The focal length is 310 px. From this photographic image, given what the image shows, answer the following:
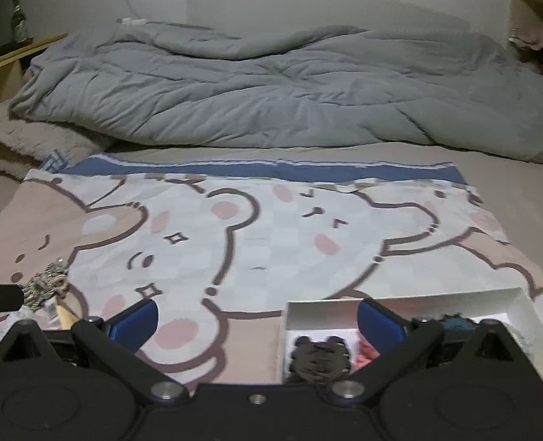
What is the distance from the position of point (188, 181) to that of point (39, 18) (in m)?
1.267

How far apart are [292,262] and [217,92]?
517 millimetres

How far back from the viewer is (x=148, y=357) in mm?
295

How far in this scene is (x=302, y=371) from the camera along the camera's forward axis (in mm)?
250

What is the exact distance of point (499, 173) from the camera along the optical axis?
0.638 metres

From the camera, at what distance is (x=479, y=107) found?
2.389 ft

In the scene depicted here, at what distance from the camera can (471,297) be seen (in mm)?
309

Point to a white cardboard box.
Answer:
(523, 310)

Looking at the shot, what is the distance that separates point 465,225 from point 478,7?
3.845ft

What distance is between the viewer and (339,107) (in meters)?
0.709

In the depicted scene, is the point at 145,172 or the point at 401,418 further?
the point at 145,172

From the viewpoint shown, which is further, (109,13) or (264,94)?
(109,13)

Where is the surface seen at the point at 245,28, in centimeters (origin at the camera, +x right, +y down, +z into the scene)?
(-9.3, -72.6, 100.6)

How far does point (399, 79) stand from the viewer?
2.449 ft

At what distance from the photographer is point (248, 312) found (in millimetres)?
354

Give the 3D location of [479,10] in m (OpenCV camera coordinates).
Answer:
(0.916, -0.914, 0.883)

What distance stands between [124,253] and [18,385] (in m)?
0.414
